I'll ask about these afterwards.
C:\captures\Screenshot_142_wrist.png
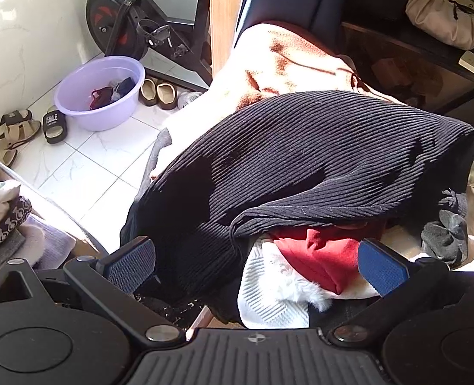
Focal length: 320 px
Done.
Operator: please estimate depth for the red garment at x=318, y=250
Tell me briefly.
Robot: About 46.3 centimeters from the camera.
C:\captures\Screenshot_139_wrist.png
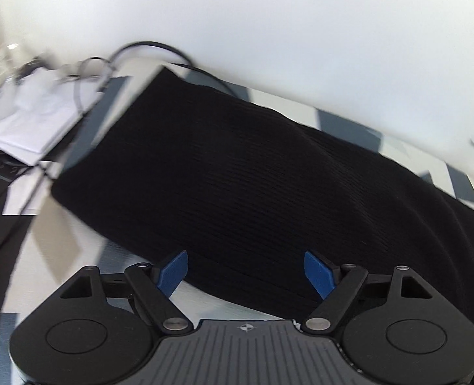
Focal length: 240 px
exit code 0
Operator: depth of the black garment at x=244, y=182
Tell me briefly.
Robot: The camera is 20.2 centimeters from the black garment at x=244, y=182.
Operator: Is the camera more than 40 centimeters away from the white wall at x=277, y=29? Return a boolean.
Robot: false
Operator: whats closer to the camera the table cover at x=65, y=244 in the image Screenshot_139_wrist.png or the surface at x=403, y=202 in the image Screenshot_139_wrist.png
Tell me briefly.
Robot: The table cover at x=65, y=244 in the image Screenshot_139_wrist.png is in front.
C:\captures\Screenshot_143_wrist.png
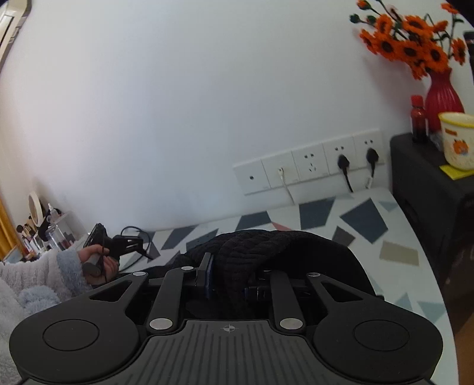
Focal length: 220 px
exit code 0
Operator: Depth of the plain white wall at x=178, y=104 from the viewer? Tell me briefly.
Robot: Around 59.0 centimeters.
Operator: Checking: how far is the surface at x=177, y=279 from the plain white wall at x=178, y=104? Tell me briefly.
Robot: Around 61.5 centimeters, point to point.
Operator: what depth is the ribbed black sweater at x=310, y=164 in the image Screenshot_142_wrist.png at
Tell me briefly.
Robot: It's 47.4 centimeters away.
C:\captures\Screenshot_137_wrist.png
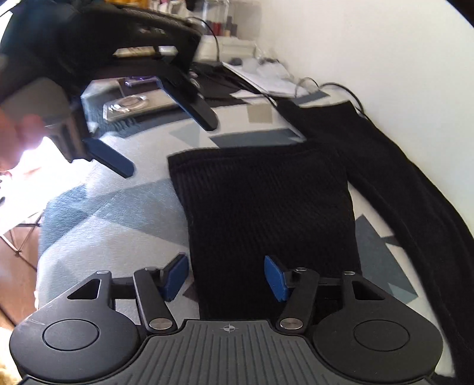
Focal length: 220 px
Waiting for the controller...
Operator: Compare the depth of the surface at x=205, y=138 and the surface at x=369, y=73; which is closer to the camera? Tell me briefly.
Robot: the surface at x=205, y=138
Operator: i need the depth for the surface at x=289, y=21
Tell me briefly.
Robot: It's 44.2 centimeters away.
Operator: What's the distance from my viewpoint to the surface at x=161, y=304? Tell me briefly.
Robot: I'd estimate 6.7 centimeters.
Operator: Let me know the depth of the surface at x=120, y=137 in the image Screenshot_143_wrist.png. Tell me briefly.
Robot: About 69.8 centimeters from the camera.
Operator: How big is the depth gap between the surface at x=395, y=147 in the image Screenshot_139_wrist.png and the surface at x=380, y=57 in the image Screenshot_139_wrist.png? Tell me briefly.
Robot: Roughly 6.2 centimeters.
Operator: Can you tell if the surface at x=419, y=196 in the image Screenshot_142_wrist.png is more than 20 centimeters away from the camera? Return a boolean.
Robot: true
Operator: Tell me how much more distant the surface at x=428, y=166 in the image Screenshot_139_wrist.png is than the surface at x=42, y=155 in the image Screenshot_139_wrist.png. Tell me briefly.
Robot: The surface at x=428, y=166 in the image Screenshot_139_wrist.png is farther by 7.8 centimeters.
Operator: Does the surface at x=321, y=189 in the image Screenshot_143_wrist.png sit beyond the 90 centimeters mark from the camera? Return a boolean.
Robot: false
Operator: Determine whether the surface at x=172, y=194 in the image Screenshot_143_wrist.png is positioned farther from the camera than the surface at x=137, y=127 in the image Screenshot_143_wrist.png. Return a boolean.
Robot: true
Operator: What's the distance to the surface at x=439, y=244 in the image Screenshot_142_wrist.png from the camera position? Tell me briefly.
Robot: Maybe 46.4 centimeters.
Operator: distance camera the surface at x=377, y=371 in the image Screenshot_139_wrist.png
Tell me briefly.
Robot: Depth: 3.6 centimeters.
